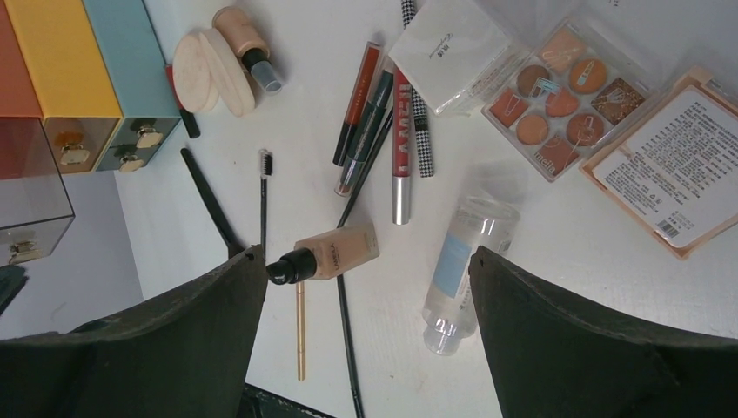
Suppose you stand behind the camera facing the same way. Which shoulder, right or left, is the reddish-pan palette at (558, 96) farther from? Left.
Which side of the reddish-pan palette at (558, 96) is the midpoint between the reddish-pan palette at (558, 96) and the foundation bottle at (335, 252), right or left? Left.
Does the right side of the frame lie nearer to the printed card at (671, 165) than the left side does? Yes.
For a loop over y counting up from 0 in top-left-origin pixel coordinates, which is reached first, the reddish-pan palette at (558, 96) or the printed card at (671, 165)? The reddish-pan palette.
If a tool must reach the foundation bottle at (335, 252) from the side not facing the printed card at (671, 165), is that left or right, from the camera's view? Left.
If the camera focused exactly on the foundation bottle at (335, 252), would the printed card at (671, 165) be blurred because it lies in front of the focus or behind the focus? In front of the focus.
